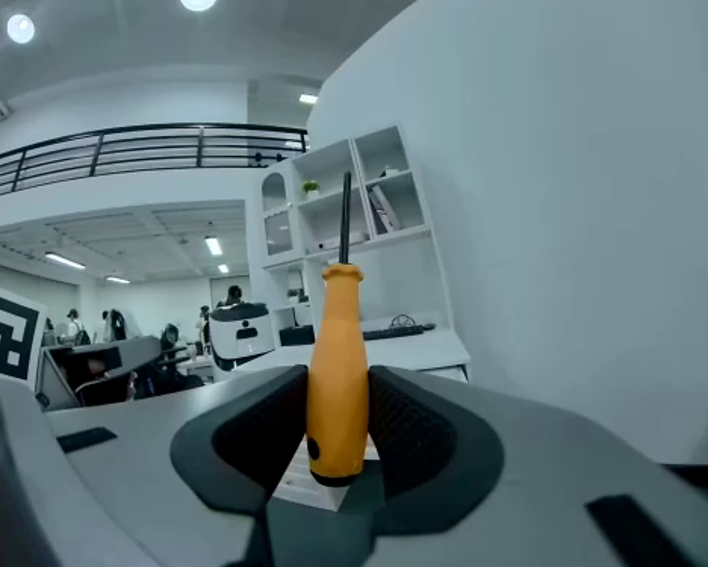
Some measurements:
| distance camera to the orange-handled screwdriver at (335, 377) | 103 millimetres. |
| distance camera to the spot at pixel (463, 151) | 1059 millimetres. |
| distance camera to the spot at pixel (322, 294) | 1384 millimetres. |
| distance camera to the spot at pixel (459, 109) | 996 millimetres. |
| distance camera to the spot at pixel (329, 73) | 3199 millimetres. |
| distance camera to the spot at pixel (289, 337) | 1344 millimetres. |
